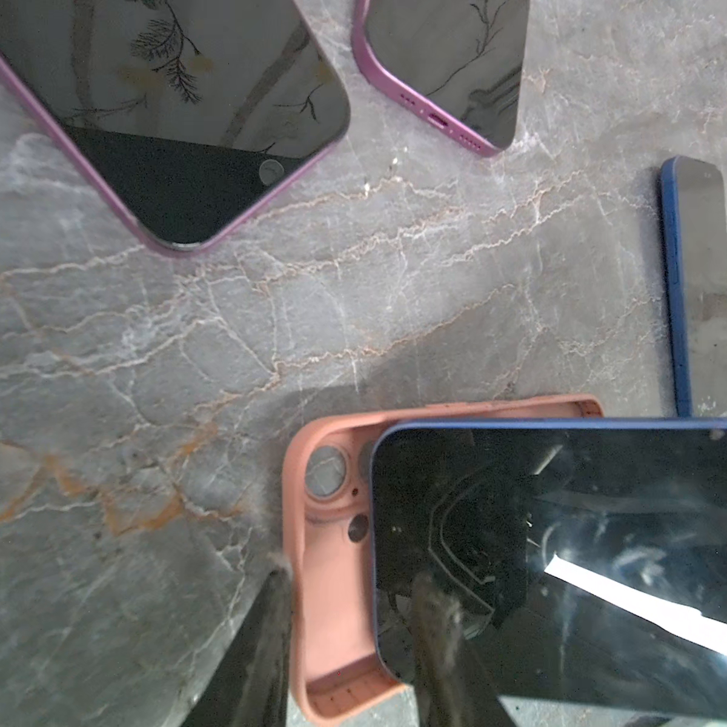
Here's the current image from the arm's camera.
For an observer way out past the blue phone @ (700, 326) and the purple phone @ (442, 51), facing the camera, which would be the background object, the purple phone @ (442, 51) or the blue phone @ (700, 326)?
1) the purple phone
2) the blue phone
=> 1
If tape were laid horizontally from the left edge of the picture, which would it reach using less tape, the purple phone @ (442, 51) or the blue phone @ (700, 326)?
1) the purple phone
2) the blue phone
=> 1
Suppose the blue phone @ (700, 326) and the purple phone @ (442, 51) swapped positions. From the camera's view, which side of the purple phone @ (442, 51) would the blue phone @ (700, 326) sit on, left or right?
1) right
2) left
=> 2
